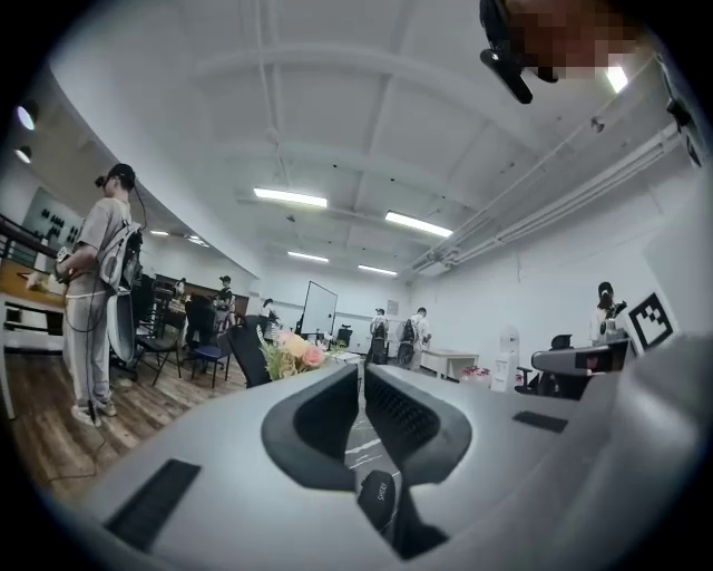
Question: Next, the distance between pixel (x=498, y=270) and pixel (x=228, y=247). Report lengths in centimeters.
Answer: 595.5cm.

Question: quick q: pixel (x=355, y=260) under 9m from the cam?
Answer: Yes.

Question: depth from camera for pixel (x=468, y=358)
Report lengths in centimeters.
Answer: 304.9cm.

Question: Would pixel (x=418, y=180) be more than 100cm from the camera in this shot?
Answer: Yes.

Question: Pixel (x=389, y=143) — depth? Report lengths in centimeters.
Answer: 213.7cm.

